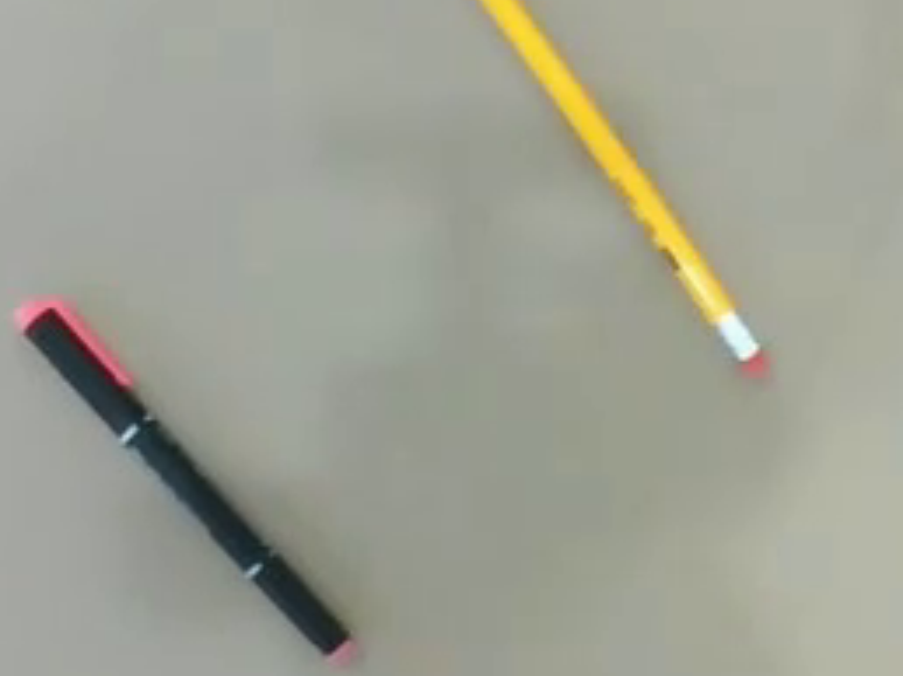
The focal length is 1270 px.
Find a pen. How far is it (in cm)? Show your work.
Position in the image: (50, 327)
Edge pixels: (31, 303), (349, 657)
Span in the image = √((349 - 31)² + (657 - 303)²) = 476 px
True span ≈ 13.7 cm
Depth = focal length × true span / span in the image = 1270 × 13.7 / 476 = 36.6 cm
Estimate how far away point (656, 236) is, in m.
0.325
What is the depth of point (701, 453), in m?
0.338
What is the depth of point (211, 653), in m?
0.376
